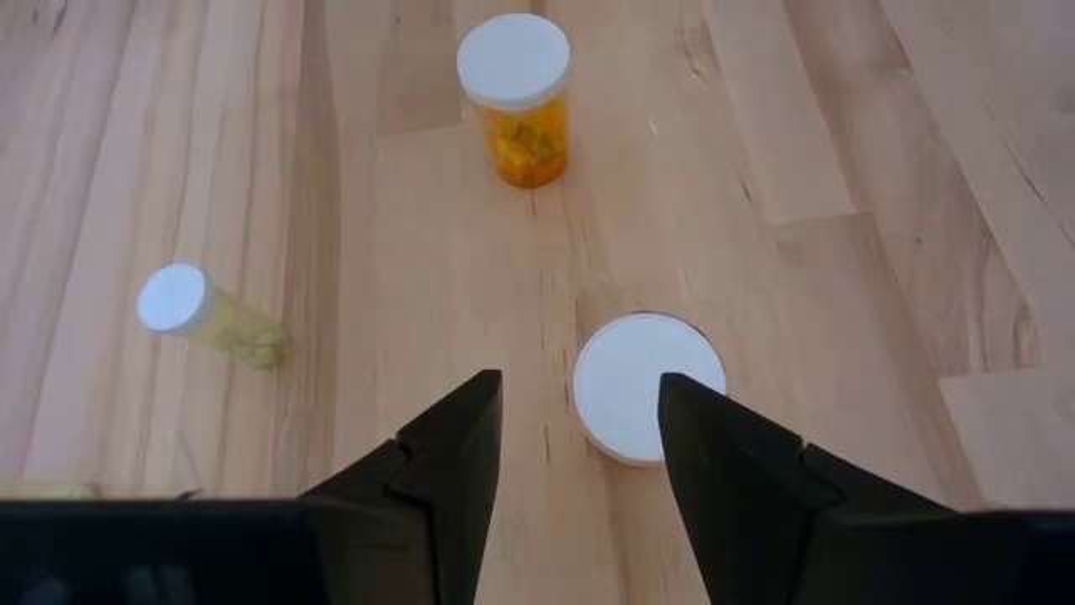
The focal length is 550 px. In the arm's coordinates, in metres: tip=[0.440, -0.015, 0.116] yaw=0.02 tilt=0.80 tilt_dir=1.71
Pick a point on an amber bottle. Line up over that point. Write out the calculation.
Amber bottle: pixel (514, 101)
Spot straight below the gripper: (599, 455)
Error right in the image ≈ -0.026 m
Error up in the image ≈ 0.132 m
Image right, in the arm's axes = (cos(yaw), sin(yaw)) = (cos(0.02), sin(0.02)) = (1.000, 0.020)
Image up, in the arm's axes = (-sin(yaw), cos(yaw)) = (-0.020, 1.000)
Move = error right · image right + error up · image up = -0.026 · (1.000, 0.020) + 0.132 · (-0.020, 1.000) = (-0.029, 0.131) m
New position = tip + move = (0.440, -0.015) + (-0.029, 0.131) = (0.411, 0.116) m
Distance to move = √((-0.029)² + 0.131²) = 0.134 m
Already lined up (within 0.02 m)? 0.134 ≥ 0.02, so no
